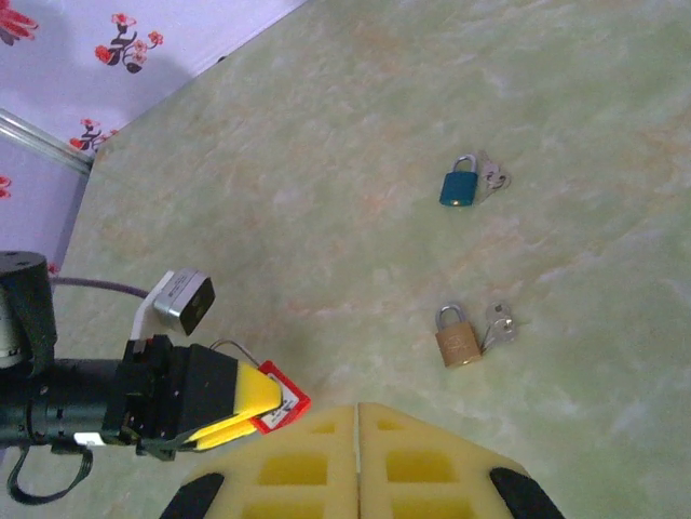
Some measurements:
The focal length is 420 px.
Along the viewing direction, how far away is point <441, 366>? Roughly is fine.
Around 29 centimeters.
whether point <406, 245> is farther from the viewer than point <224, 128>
nope
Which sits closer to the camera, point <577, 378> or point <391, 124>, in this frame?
point <577, 378>
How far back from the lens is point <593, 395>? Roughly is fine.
Looks like 23 centimeters.
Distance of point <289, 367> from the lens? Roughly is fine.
36 centimeters or so.
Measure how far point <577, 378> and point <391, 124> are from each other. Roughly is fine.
Roughly 26 centimeters in a straight line.
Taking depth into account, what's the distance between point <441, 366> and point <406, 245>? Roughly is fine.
My estimate is 10 centimeters.
